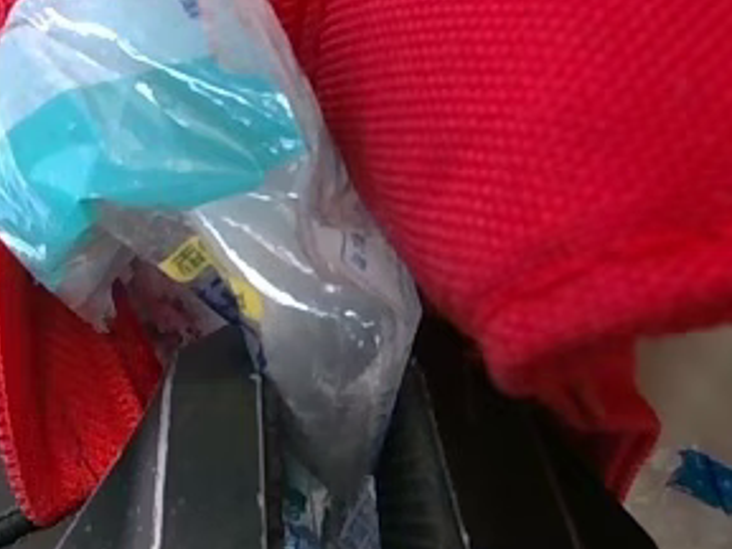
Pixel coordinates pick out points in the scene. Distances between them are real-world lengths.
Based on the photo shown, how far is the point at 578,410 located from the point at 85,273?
0.131 feet

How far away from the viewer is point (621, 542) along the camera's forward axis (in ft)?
0.216

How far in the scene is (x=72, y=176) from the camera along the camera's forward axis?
0.232ft

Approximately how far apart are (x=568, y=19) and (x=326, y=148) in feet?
0.059

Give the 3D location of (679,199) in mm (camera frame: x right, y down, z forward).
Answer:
(19, -5, 64)

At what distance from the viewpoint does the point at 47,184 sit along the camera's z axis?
71 millimetres

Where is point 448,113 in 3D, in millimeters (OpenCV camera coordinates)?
(5, -11, 71)

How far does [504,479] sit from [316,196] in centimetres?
2.3

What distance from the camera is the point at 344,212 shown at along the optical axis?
0.072 meters

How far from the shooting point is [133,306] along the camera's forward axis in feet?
0.298

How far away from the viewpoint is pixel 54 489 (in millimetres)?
104

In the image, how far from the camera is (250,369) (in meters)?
0.072

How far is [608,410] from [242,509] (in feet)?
0.099

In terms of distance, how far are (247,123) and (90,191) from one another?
0.013 m

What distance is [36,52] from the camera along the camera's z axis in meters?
0.072

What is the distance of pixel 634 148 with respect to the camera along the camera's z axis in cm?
6.5

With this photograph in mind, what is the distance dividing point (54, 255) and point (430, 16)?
34mm

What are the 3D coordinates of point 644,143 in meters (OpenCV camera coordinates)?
(0.017, -0.008, 0.064)
